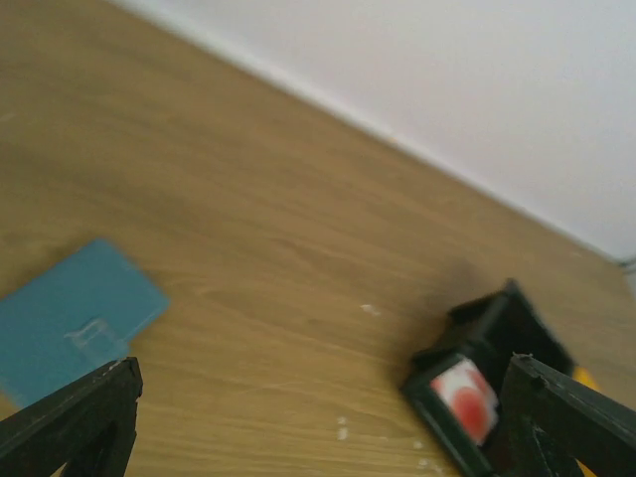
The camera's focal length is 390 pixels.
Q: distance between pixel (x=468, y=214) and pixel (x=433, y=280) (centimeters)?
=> ~16.0 cm
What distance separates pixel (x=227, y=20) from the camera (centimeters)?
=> ~44.7 cm
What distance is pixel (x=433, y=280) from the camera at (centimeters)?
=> ~47.9 cm
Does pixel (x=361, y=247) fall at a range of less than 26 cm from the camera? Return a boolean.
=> False
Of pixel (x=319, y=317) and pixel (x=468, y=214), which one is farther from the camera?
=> Pixel (x=468, y=214)
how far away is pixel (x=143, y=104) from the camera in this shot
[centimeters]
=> ~37.6 cm
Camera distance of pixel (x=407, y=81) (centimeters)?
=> ~49.5 cm
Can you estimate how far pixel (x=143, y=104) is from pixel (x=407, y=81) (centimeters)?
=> ~31.6 cm
